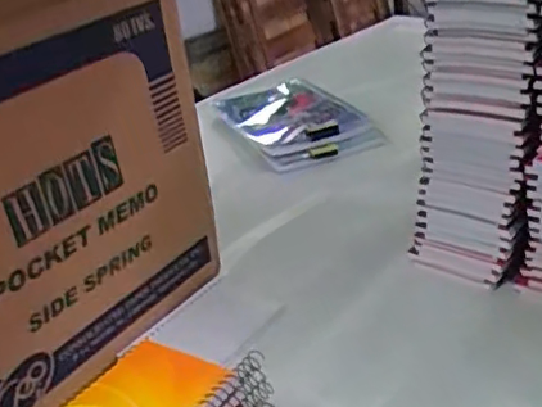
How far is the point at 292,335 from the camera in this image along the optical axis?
63.5cm

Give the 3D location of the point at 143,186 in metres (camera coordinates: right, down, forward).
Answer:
(-0.105, -0.014, 0.606)

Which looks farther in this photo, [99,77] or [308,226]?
[308,226]

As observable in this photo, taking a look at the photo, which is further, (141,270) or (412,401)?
(141,270)

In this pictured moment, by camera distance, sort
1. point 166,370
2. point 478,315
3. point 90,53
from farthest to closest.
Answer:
point 478,315 → point 90,53 → point 166,370

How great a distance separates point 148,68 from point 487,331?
14.14 inches

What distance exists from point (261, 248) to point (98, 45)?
313 millimetres

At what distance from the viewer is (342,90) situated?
127.2cm

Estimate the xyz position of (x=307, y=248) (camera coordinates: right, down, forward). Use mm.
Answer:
(39, 48, 769)

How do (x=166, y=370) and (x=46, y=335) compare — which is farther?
(x=46, y=335)

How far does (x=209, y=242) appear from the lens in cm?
68.1

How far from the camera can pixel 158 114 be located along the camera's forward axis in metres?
0.606

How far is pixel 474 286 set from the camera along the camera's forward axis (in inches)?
25.88

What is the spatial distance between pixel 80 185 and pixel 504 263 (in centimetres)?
37.2

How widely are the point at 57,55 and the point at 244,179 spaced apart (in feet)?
1.482

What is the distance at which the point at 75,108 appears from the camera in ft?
1.742

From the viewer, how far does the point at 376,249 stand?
0.747 meters

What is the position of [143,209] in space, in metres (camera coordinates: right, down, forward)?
(-0.105, 0.005, 0.607)

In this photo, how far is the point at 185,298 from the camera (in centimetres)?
67.8

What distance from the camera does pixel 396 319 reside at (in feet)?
2.119

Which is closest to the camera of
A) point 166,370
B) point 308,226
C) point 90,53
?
point 166,370

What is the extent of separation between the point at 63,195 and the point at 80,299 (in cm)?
8.7

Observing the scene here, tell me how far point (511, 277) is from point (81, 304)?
37.5 cm
